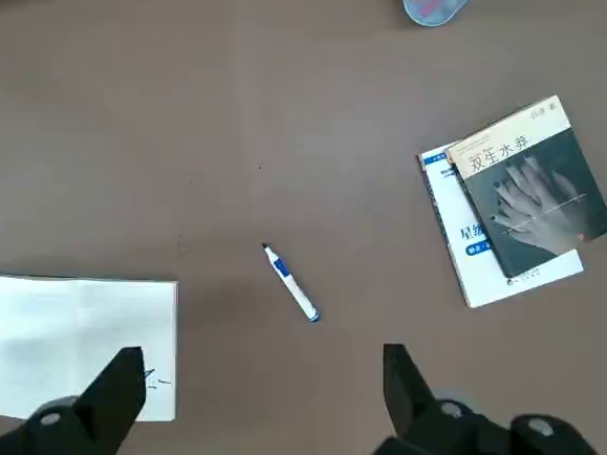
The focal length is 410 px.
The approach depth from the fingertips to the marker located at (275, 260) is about 42.9 cm.
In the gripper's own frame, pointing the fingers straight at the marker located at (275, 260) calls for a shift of 1.4 cm left and 7.6 cm down.
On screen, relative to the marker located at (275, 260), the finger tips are lower.
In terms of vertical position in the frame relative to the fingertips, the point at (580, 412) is further down.
